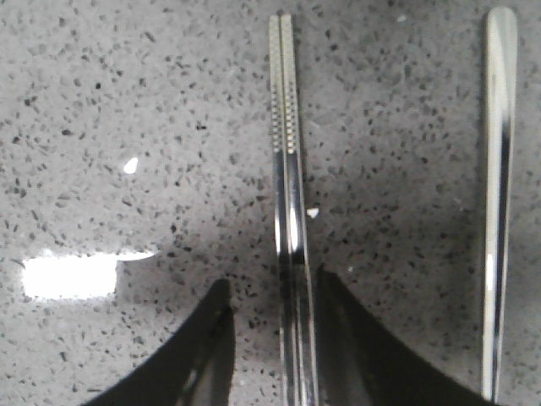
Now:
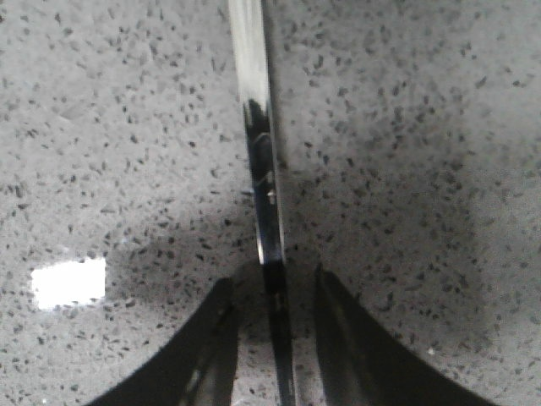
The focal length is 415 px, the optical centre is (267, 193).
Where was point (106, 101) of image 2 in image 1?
[358, 113]
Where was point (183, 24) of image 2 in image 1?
[439, 53]
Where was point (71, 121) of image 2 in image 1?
[323, 127]
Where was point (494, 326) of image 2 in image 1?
out of view
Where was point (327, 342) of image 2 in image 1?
on the gripper
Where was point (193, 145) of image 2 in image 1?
[427, 161]
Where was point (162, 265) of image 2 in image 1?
[379, 267]
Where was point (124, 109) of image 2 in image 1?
[372, 122]
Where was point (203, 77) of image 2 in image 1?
[448, 101]
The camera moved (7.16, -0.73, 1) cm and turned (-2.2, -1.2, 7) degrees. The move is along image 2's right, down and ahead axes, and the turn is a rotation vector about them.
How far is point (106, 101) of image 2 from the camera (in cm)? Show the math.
Same point in image 1: (358, 113)
Lens distortion: small
With the camera's turn undone = (358, 113) rotated by (2.2, 1.2, -7) degrees = (356, 85)
Shift in x = 356 - 106 = 250 px
Pixels from centre = 356 - 267 = 89 px
Depth = (focal length * move right - pixels from centre * move ahead) / shift = (415 * 7.16 - 89 * 1) / 250 = (2971.4 - 89) / 250 = 2882.4 / 250 = 11.5 cm
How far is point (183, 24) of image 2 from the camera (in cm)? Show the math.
Same point in image 1: (439, 53)
Lens distortion: small
With the camera's turn undone = (439, 53) rotated by (2.2, 1.2, -7) degrees = (432, 13)
Shift in x = 432 - 183 = 249 px
Pixels from centre = 432 - 267 = 165 px
Depth = (focal length * move right - pixels from centre * move ahead) / shift = (415 * 7.16 - 165 * 1) / 249 = (2971.4 - 165) / 249 = 2806.4 / 249 = 11.3 cm
